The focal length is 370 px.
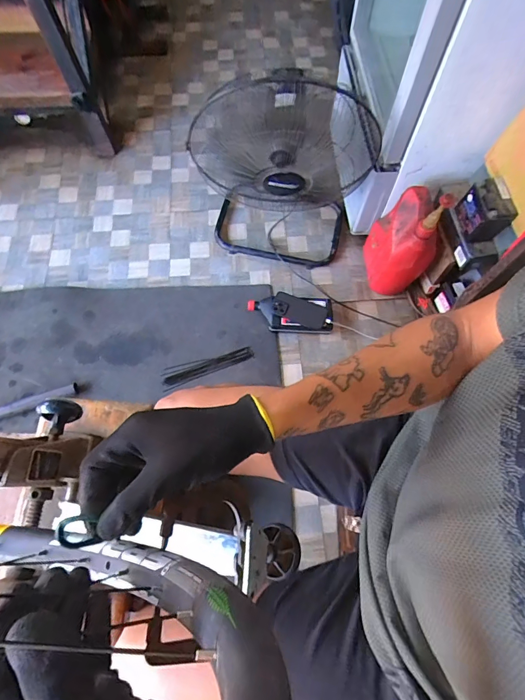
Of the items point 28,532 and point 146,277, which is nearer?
point 28,532

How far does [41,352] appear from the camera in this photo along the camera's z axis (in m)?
1.11

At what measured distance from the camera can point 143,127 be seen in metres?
1.43

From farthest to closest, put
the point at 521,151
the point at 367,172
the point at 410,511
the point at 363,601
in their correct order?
the point at 367,172 > the point at 521,151 > the point at 363,601 > the point at 410,511

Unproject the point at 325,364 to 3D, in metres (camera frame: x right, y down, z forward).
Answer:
(0.192, 0.043, 1.126)

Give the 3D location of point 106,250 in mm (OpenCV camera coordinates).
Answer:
(-529, -338, 1266)

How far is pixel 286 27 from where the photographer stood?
61.69 inches

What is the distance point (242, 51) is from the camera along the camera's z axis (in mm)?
1392

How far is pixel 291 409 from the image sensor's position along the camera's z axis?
1.014 feet

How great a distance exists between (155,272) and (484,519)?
1.16 m

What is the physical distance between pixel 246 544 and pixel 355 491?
22.8 centimetres

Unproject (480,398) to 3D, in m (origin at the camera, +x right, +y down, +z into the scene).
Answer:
(0.197, 0.044, 0.331)

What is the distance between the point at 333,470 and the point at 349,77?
1181mm

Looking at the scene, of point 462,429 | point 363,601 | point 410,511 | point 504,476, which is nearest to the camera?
point 504,476

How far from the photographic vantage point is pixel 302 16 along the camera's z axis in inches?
59.07

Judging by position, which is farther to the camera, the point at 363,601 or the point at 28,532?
the point at 363,601

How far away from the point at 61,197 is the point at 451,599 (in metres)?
1.54

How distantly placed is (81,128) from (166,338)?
31.95 inches

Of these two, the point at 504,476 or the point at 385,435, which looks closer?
the point at 504,476

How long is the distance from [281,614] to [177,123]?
1.55 meters

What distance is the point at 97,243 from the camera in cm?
126.8

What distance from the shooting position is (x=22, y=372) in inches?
42.82

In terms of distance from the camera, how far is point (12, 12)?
3.716 feet
